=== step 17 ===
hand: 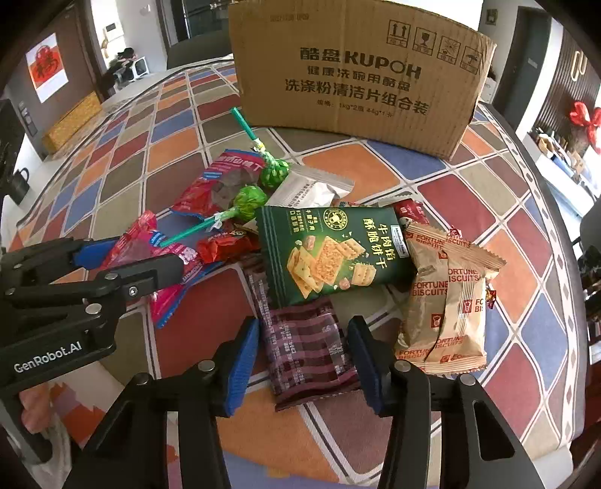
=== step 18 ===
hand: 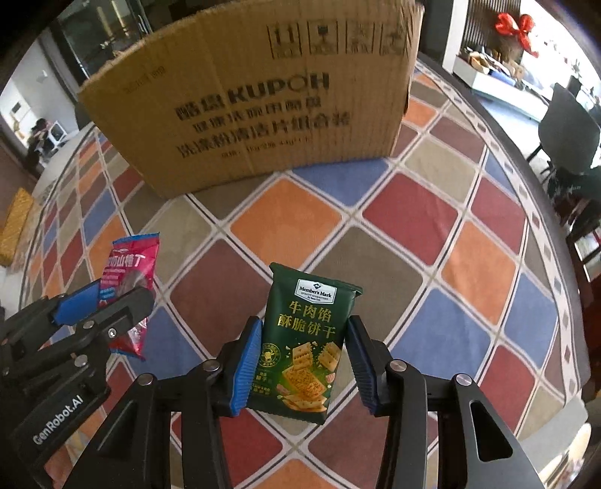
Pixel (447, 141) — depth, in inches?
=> 7.9 in
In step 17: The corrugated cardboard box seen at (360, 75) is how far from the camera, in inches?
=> 5.8 in
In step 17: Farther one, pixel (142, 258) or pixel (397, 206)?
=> pixel (397, 206)
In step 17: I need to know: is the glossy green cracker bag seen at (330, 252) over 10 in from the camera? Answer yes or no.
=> no
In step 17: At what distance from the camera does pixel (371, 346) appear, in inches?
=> 3.5 in
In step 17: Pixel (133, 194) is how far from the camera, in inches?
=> 7.4 in
